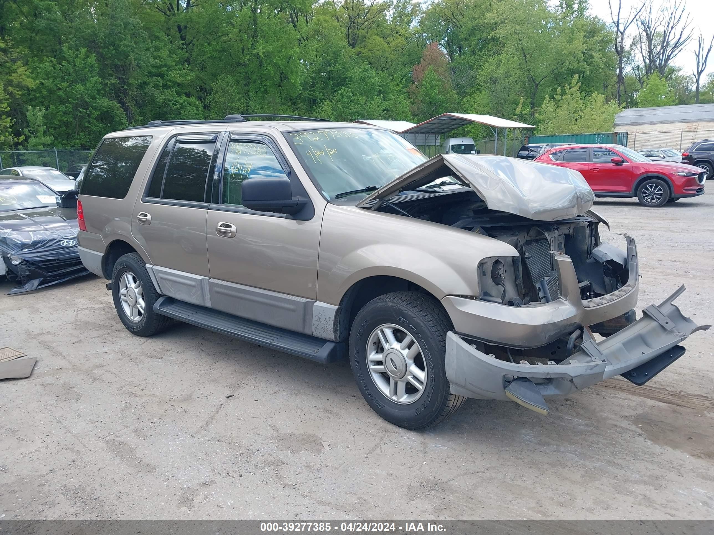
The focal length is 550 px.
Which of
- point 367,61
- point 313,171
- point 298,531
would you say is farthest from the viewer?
point 367,61

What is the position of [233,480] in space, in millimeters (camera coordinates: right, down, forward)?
(-731, 1264, 3291)

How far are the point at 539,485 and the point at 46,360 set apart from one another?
453cm

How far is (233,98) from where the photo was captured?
113ft

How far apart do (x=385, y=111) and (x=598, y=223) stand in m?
40.9

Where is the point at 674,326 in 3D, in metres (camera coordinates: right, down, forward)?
(2.00, 0.37, 3.49)

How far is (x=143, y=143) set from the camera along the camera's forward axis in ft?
18.3

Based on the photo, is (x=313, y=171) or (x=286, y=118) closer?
(x=313, y=171)

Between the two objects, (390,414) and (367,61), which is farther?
(367,61)

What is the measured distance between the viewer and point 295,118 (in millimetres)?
5617

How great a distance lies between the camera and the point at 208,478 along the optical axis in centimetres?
333

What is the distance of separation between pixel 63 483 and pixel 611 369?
130 inches

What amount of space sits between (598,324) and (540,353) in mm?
839

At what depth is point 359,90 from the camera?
41.0 m

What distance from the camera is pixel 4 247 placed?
317 inches

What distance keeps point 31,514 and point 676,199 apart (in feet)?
52.0

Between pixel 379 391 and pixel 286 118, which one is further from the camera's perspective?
pixel 286 118

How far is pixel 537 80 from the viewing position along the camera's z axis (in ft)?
160

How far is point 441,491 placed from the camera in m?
3.12

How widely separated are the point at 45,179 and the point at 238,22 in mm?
24718

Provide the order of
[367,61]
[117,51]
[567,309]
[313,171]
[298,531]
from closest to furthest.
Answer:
[298,531] < [567,309] < [313,171] < [117,51] < [367,61]

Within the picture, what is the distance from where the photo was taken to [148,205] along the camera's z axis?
208 inches

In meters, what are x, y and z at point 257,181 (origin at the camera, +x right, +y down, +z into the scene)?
(-0.67, -0.58, 3.74)
